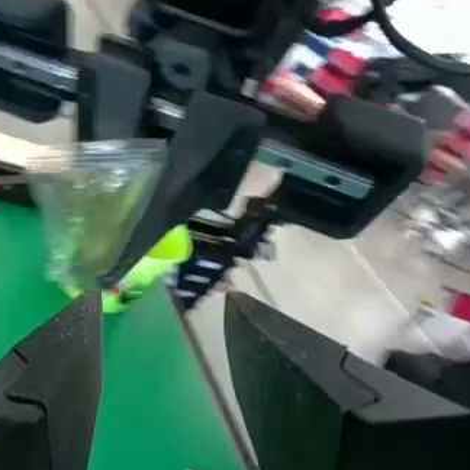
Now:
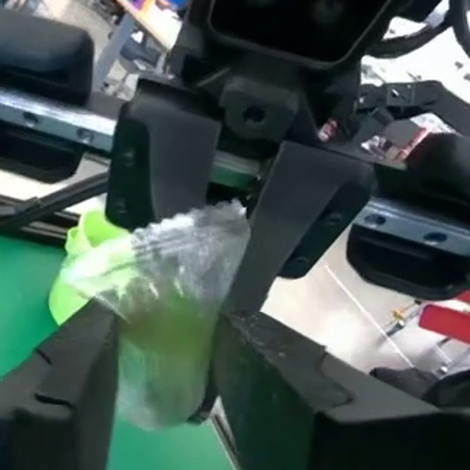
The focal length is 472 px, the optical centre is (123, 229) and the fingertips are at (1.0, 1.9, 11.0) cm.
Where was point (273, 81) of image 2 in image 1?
[197, 43]
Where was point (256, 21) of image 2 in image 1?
out of view
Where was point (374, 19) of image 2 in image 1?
out of view
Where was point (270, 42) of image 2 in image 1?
[198, 12]
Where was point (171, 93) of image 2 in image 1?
[125, 50]
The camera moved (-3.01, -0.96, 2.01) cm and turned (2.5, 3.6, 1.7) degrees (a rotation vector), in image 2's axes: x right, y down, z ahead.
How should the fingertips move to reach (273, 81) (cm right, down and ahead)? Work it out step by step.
In image 1: (197, 43)
Lens distortion: small
Without the rotation = (197, 43) rotated by (-2.5, -3.6, -1.7) degrees = (161, 66)
Parallax in x = 161 - 273 = -112 px
Pixels from centre = 161 - 123 = 38 px
Depth = (focal length * move right - pixels from centre * move ahead) / parallax = (472 * (-3.01) - 38 * 2.01) / (-112) = (-1420.72 - 76.38) / (-112) = -1497.1 / (-112) = 13.4 cm
Right of the camera = (x - centre x) * depth / focal length = (273 - 123) * 13.4 / 472 = 4.3 cm
Down from the camera = (y - centre y) * depth / focal length = (81 - 229) * 13.4 / 472 = -4.2 cm
Offset = (right, down, depth) - fingertips = (4.3, -4.2, 13.4) - (1.0, 1.9, 11.0) = (3.3, -6.1, 2.4) cm
Would the fingertips close on that exact spot? no
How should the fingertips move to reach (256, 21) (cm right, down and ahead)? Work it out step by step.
In image 1: out of view, so can't triangulate
Depth by eye ≈ 13.6 cm
Right of the camera = (x - centre x) * depth / focal length = (256 - 123) * 13.6 / 472 = 3.8 cm
Down from the camera = (y - centre y) * depth / focal length = (21 - 229) * 13.6 / 472 = -6.0 cm
Offset = (right, down, depth) - fingertips = (3.8, -6.0, 13.6) - (1.0, 1.9, 11.0) = (2.8, -7.9, 2.6) cm
Would the fingertips close on that exact spot? no
